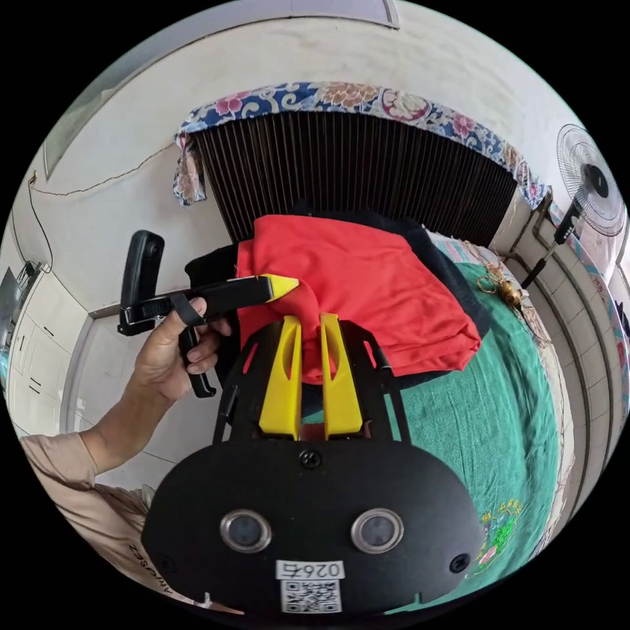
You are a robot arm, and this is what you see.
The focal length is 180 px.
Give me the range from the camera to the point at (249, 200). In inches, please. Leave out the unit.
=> 21.1
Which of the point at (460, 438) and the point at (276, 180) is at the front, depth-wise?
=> point at (460, 438)
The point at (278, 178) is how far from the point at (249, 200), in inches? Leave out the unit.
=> 5.2
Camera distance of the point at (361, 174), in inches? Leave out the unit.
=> 18.2
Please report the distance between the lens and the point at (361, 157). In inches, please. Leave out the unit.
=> 16.3
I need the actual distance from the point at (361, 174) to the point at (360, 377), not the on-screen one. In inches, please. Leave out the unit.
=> 24.5
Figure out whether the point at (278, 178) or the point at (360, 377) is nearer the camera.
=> point at (360, 377)
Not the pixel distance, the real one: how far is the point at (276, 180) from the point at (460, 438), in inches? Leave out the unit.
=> 31.2
